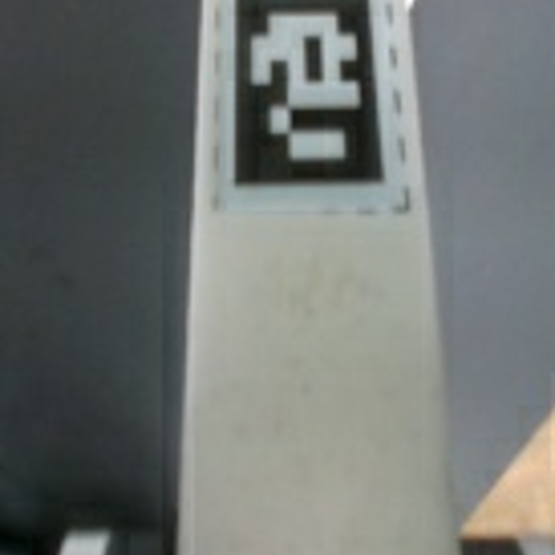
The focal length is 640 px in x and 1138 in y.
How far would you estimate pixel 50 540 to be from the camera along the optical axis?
428mm

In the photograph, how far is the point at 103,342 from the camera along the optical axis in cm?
31.9

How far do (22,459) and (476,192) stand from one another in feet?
0.881

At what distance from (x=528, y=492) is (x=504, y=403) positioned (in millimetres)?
1477

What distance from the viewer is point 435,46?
23.1 cm

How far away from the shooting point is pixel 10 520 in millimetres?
415

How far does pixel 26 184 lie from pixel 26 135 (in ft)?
0.057

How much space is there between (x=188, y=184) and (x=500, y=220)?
133 millimetres

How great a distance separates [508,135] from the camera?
0.252m

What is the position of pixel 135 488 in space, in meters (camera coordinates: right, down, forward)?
(-0.087, 0.072, 0.392)

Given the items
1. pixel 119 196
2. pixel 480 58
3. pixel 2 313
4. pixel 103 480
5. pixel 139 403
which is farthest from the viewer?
pixel 103 480

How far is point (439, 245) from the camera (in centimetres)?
28.3

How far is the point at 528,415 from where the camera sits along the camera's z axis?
35.1 centimetres

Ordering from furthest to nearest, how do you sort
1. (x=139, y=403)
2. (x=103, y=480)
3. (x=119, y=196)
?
(x=103, y=480), (x=139, y=403), (x=119, y=196)

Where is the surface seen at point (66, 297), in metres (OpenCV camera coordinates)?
(-0.100, 0.005, 0.302)

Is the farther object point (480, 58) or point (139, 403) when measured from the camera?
point (139, 403)

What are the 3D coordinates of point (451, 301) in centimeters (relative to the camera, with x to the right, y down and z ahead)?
(8.2, 0.6, 30.2)

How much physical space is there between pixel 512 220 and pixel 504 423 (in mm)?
102

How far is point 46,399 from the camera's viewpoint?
345 mm

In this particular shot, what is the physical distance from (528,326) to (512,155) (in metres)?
0.074

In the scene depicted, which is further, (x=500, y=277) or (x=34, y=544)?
(x=34, y=544)

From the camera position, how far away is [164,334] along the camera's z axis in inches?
12.40

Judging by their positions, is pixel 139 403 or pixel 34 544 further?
pixel 34 544
